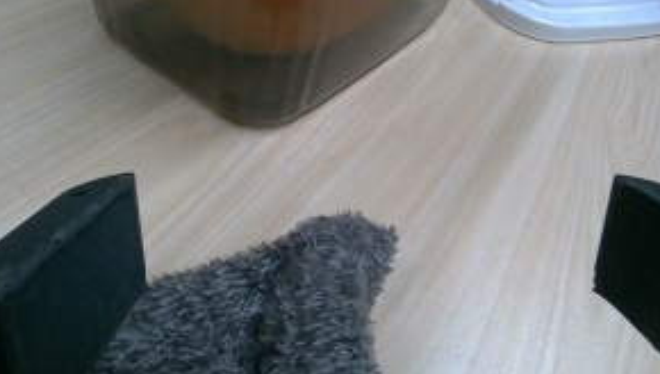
1. Depth reading at the grey cloth at x=278, y=343, in cm?
12.6 cm
2. I want the one farther from the camera, the spot at pixel x=308, y=334 or the spot at pixel x=28, y=240.
the spot at pixel x=308, y=334
3. From the grey cloth at x=278, y=343, how far is the spot at pixel x=308, y=334, in cm?
1.0 cm
4. Range to the spot at pixel x=440, y=194, in cm?
22.2 cm
5. Tell me how far into the scene the spot at pixel x=636, y=115 sits, measured from the camera. (in cm)
30.2 cm
